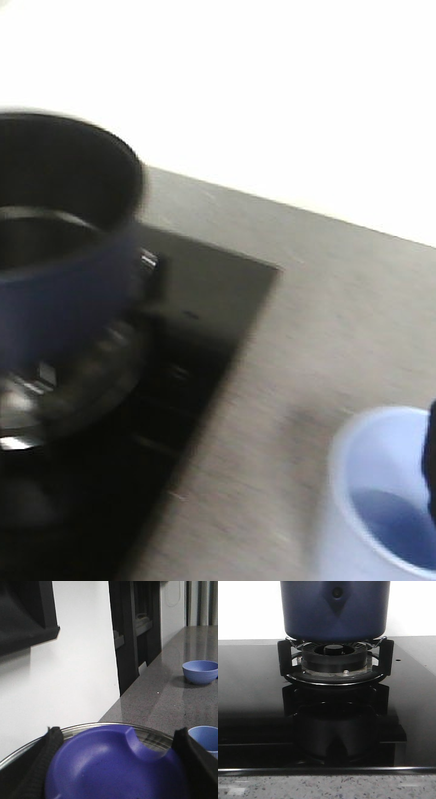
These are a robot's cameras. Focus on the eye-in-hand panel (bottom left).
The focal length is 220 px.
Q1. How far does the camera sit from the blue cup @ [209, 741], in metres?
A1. Maybe 0.444 metres.

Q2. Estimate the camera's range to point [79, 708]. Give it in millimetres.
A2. About 604 millimetres from the camera.

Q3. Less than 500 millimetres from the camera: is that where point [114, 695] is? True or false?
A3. False

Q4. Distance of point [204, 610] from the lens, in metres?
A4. Close to 2.181 metres.

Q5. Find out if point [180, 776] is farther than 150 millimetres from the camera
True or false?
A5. False

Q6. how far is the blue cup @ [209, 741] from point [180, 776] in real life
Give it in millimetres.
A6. Estimated: 392 millimetres.

